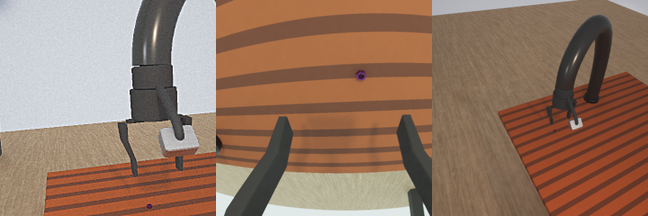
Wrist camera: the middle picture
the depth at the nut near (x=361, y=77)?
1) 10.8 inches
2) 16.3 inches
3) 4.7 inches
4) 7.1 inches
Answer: 4) 7.1 inches
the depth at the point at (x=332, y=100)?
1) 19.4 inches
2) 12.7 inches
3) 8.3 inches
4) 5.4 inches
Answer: 3) 8.3 inches
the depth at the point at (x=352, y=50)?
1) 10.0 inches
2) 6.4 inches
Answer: 2) 6.4 inches
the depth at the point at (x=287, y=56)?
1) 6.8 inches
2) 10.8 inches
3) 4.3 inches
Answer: 1) 6.8 inches
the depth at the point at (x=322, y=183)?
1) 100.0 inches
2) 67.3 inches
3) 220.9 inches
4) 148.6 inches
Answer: 1) 100.0 inches
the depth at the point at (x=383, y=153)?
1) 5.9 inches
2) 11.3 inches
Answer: 2) 11.3 inches
